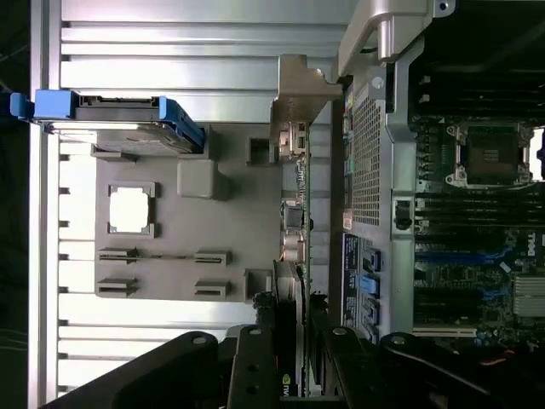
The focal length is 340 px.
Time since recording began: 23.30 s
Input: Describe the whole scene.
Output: A black gripper reaches in from the bottom edge, around a circuit card with a metal bracket. On the left, a grey fixture holding computer parts sits on a ridged metal surface. On the right is an open computer case with its motherboard showing.
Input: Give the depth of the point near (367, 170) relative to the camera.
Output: Around 28.9 cm.
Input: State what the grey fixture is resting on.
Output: The grey fixture is on a ridged metal surface.
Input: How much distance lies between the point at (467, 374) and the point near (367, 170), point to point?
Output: About 22.2 cm, straight-line.
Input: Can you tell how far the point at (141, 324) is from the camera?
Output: Estimated at 40.3 cm.
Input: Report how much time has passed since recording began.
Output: 23.30 s
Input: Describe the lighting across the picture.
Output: Uneven, with bright glare on the metal and dark areas at the sides.
